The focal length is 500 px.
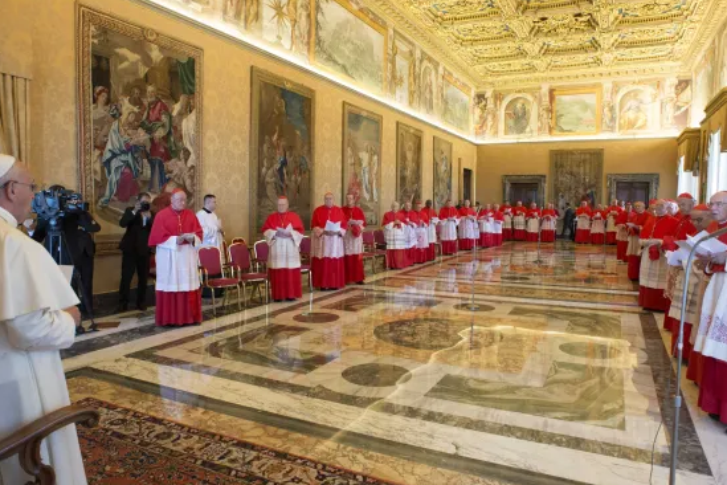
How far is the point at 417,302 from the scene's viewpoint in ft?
30.3

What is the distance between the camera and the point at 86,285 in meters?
7.20

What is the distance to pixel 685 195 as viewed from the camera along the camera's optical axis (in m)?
6.89

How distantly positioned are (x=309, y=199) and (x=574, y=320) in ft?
23.5

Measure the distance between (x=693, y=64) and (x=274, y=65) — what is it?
66.3 ft

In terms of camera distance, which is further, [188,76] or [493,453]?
[188,76]

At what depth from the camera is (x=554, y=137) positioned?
26413 mm

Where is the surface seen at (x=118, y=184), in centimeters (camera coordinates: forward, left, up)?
(799, 392, 92)

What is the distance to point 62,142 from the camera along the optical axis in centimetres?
717

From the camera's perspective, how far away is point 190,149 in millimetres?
9224

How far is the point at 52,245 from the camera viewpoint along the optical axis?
6.43 metres

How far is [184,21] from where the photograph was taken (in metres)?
9.15

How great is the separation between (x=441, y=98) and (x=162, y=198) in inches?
652

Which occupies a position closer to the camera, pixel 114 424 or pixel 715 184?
pixel 114 424

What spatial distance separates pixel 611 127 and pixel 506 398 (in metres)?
24.5

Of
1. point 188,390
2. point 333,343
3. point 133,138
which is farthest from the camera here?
point 133,138

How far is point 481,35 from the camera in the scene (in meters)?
19.9

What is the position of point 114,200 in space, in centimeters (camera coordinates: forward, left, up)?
(796, 397, 66)

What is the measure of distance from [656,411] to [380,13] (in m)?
15.1

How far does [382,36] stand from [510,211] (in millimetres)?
12022

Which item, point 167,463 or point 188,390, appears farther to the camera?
point 188,390

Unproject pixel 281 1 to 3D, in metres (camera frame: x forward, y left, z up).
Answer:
(11.66, 1.92, 5.61)

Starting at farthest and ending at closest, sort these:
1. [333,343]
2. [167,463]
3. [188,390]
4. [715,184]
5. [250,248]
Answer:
1. [715,184]
2. [250,248]
3. [333,343]
4. [188,390]
5. [167,463]
